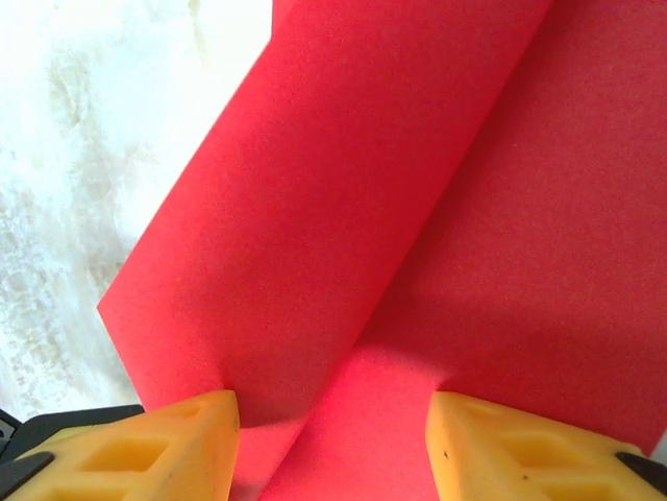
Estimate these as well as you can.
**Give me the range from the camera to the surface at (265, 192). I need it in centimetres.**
8

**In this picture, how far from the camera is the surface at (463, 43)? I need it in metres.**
0.06

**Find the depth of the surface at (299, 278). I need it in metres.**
0.08

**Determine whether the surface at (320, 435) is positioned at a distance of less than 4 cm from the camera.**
no

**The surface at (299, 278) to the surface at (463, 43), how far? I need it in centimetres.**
5

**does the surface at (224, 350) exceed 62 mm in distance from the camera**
yes

